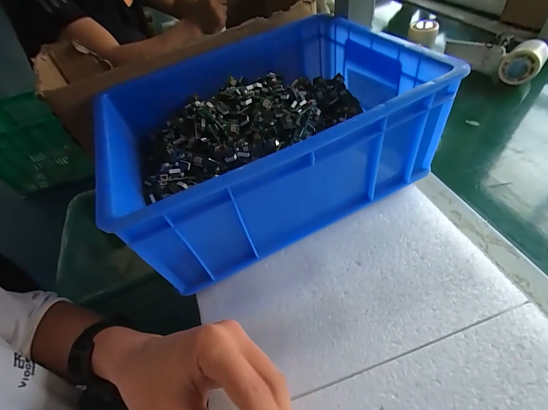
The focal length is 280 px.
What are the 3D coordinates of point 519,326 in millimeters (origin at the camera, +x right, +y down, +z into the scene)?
(195, 97, 216)

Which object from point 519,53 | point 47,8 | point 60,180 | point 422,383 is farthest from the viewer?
point 60,180

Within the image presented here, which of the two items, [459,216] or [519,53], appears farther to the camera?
[519,53]

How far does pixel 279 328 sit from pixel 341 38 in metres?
0.370

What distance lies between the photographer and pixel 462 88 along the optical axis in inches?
19.94

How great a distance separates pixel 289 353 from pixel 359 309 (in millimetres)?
73

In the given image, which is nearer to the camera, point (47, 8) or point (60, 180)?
point (47, 8)

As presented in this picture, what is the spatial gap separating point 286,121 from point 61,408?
0.345m

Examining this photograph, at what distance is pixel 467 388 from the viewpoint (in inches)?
7.76

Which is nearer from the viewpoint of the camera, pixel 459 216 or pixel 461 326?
pixel 461 326

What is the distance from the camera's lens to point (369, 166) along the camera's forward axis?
284mm

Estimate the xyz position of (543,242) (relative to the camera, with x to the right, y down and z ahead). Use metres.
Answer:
(0.297, 0.042, 0.303)

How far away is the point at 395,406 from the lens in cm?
19.7

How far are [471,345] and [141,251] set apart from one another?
0.888 ft

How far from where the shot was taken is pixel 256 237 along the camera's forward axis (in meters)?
0.280

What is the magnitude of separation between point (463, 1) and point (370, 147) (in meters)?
0.811

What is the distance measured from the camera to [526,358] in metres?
0.203

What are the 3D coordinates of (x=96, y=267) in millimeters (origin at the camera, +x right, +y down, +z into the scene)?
(-646, 230, 1014)

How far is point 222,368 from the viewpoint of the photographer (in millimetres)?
161

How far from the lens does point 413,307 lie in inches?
9.50

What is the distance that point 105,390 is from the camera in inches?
9.33

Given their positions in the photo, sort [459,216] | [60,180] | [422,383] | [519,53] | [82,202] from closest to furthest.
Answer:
[422,383]
[459,216]
[519,53]
[82,202]
[60,180]

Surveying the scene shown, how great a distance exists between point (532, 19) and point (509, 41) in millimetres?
243
